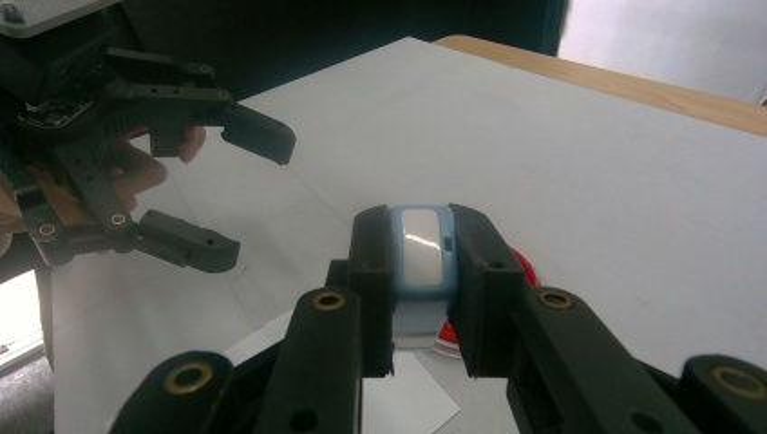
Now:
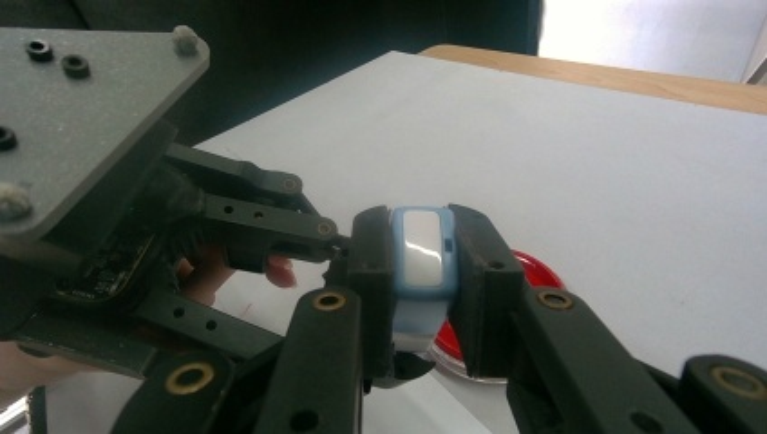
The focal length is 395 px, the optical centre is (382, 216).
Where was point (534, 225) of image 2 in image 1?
[520, 219]
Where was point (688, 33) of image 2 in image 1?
[711, 45]
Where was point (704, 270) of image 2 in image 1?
[671, 275]
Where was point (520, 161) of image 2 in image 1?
[516, 158]
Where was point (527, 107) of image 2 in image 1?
[531, 106]
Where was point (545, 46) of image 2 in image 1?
[564, 45]
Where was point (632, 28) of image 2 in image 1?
[655, 35]
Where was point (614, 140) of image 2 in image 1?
[609, 145]
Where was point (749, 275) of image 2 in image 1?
[712, 284]
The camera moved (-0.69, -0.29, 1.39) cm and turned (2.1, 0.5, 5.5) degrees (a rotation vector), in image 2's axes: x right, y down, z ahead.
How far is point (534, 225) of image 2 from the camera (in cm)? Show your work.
Same point in image 1: (520, 219)
Lens distortion: small
With the camera's turn undone = (520, 219) rotated by (-2.1, -0.5, -5.5) degrees = (517, 220)
Shift in x = 517 - 534 = -17 px
Pixels from centre = 517 - 382 = 135 px
Depth = (focal length · move right - pixels from centre · move ahead) / shift = (395 · (-0.69) - 135 · 1.39) / (-17) = (-272.55 - 187.65) / (-17) = -460.2 / (-17) = 27.1 cm
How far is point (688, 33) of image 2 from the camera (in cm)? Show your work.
Same point in image 1: (711, 45)
Lens distortion: small
With the camera's turn undone = (711, 45) rotated by (-2.1, -0.5, -5.5) degrees = (683, 33)
Shift in x = 683 - 688 = -5 px, too small to triangulate
Estimated depth ≈ 131.1 cm
